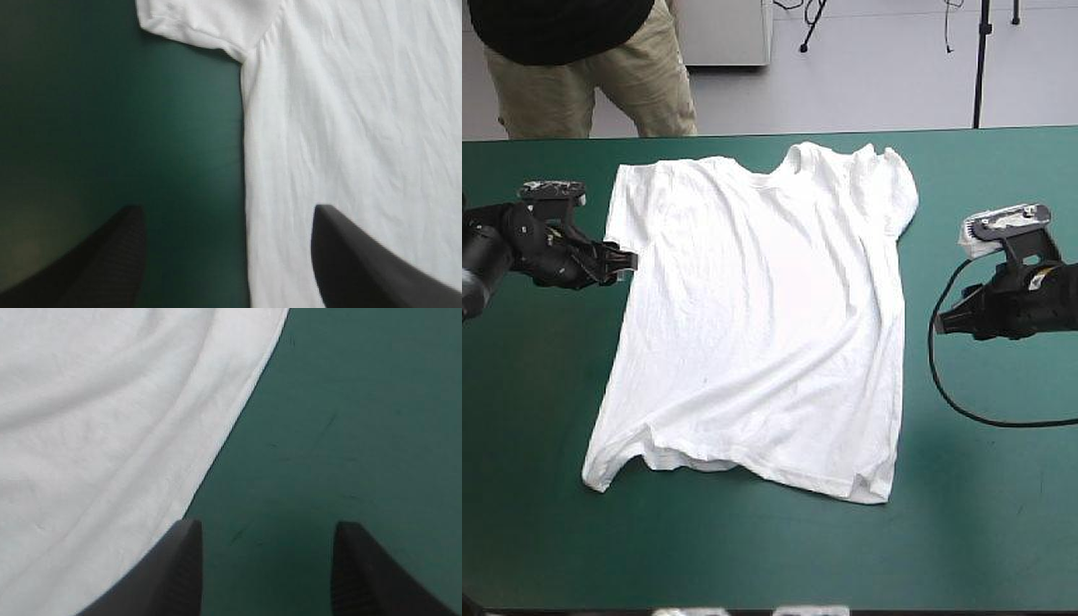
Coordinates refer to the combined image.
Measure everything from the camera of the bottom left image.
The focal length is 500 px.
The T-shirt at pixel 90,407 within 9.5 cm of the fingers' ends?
nope
